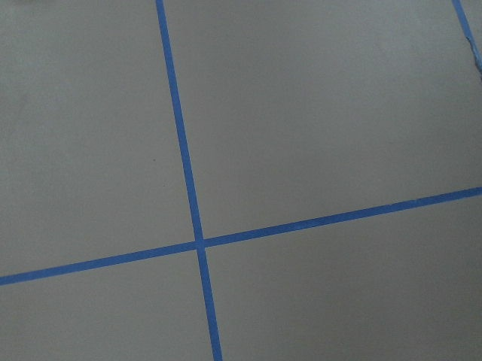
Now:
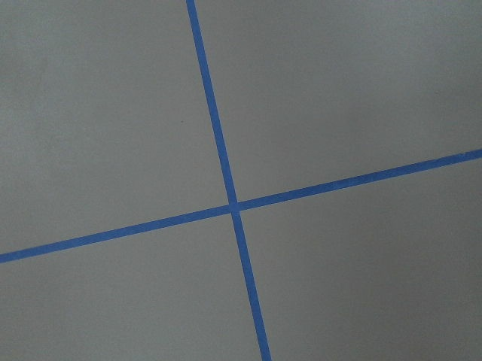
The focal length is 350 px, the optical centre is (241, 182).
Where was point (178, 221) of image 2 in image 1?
[145, 256]
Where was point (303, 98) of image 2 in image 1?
[268, 143]
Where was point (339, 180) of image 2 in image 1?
[299, 221]
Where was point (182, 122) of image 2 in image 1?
[154, 160]
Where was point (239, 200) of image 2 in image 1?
[204, 237]
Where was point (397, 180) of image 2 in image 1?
[353, 223]
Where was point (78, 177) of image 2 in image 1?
[50, 209]
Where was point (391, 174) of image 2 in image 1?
[347, 217]
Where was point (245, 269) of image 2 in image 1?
[207, 305]
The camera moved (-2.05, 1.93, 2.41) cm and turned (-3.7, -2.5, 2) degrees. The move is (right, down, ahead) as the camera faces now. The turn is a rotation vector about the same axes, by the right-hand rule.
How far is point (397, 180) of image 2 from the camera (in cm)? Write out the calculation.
Same point in image 1: (353, 223)
Lens distortion: small
Corrected for the turn = (353, 223) rotated by (3.7, 2.5, -2) degrees = (370, 196)
Parallax in x = 370 - 397 = -27 px
Pixels from centre = 370 - 241 = 129 px
Depth = (focal length * move right - pixels from centre * move ahead) / parallax = (350 * (-2.05) - 129 * 2.41) / (-27) = (-717.5 - 310.89) / (-27) = -1028.39 / (-27) = 38.1 cm
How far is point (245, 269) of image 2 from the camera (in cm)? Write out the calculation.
Same point in image 1: (207, 305)
Lens distortion: small
Corrected for the turn = (207, 305) rotated by (3.7, 2.5, -2) degrees = (227, 281)
Parallax in x = 227 - 245 = -18 px
Pixels from centre = 227 - 241 = -14 px
Depth = (focal length * move right - pixels from centre * move ahead) / parallax = (350 * (-2.05) - (-14) * 2.41) / (-18) = (-717.5 - (-33.74)) / (-18) = -683.76 / (-18) = 38.0 cm
